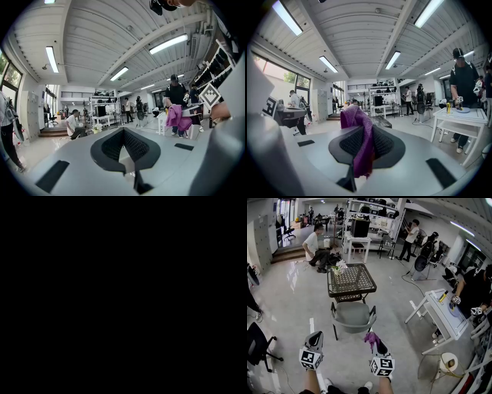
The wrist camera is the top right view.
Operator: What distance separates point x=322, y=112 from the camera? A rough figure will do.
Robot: 284 centimetres
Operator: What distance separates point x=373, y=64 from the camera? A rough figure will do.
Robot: 288 centimetres
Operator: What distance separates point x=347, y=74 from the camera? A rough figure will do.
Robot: 336 centimetres
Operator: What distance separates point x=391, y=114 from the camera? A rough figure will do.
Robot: 373 centimetres
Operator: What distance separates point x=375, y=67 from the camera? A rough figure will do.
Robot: 315 centimetres
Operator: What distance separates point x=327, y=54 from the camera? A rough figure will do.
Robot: 169 centimetres
